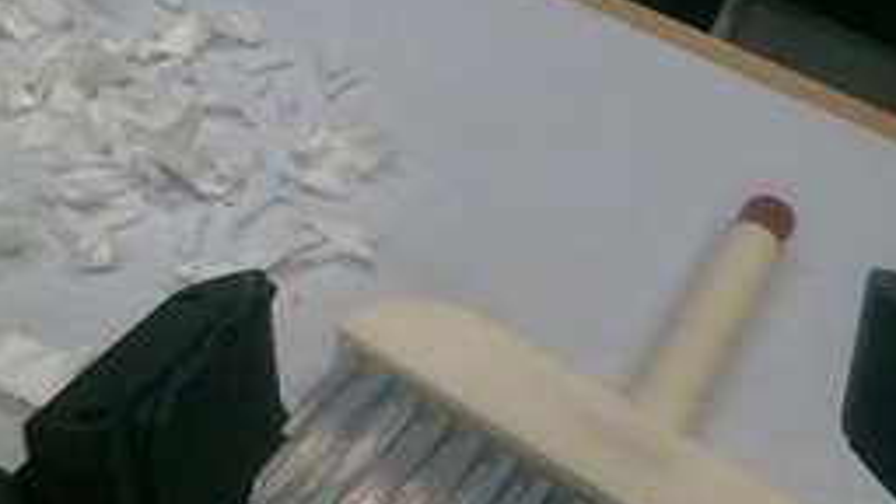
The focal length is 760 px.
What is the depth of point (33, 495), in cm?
6.6
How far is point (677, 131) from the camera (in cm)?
37.0
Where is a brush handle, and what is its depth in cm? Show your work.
Position in the image: (698, 344)
Edges: (692, 294), (747, 324)
Span in pixels = sqrt((747 - 692)**2 + (324 - 294)**2) = 63 px
True span ~ 2.1 cm
Distance = focal length * true span / span in pixels = 760 * 2.1 / 63 = 25.3 cm
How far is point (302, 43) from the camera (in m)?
0.34
